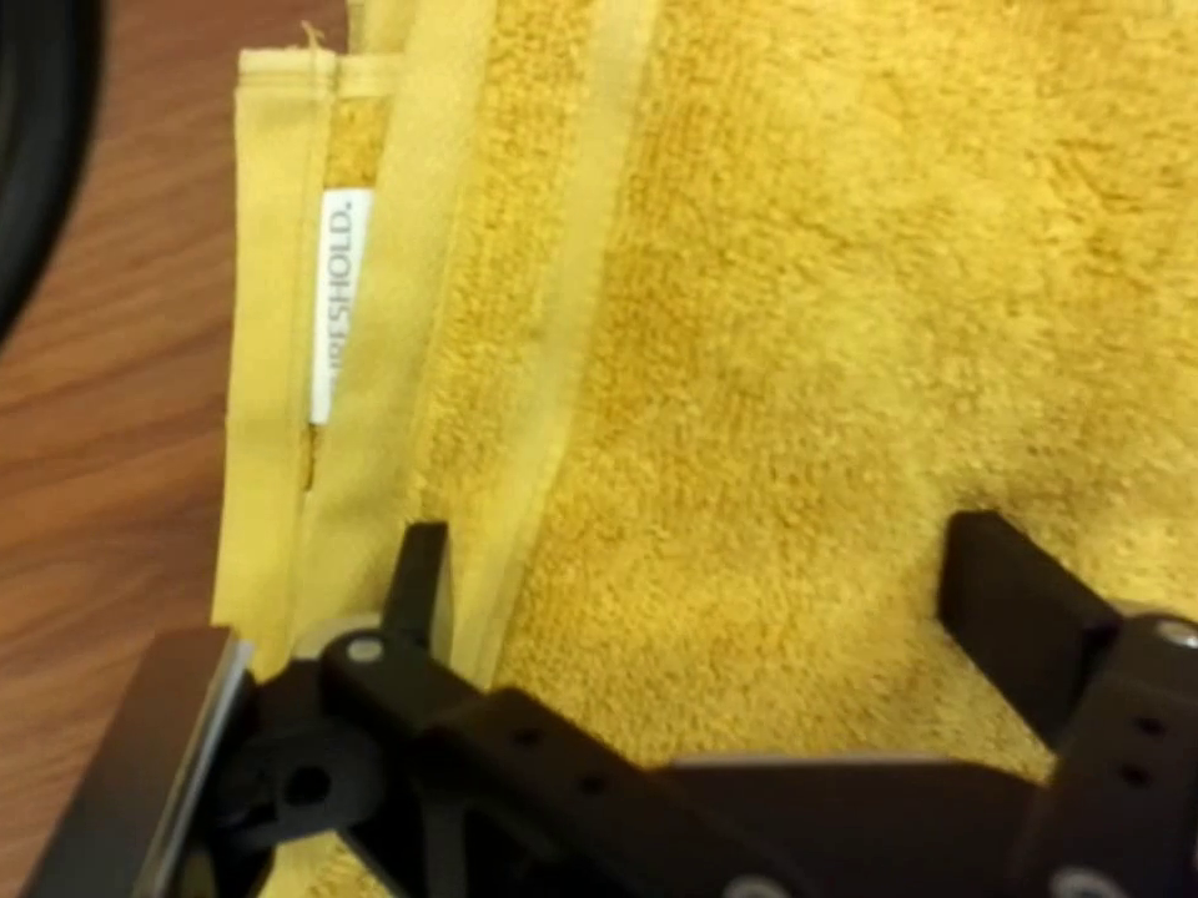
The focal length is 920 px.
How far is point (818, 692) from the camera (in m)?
0.161
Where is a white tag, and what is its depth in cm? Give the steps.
Location: (347, 203)
Opposite edges: (310, 419), (349, 188)
Size in pixels = sqrt((349 - 310)**2 + (419 - 188)**2) = 234 px
Physical size ~ 4.2 cm
Depth = focal length * physical size / size in pixels = 920 * 4.2 / 234 = 16.5 cm
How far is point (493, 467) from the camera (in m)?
0.161
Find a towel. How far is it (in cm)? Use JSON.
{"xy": [846, 270], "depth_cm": 15.6}
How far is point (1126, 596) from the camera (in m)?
0.158
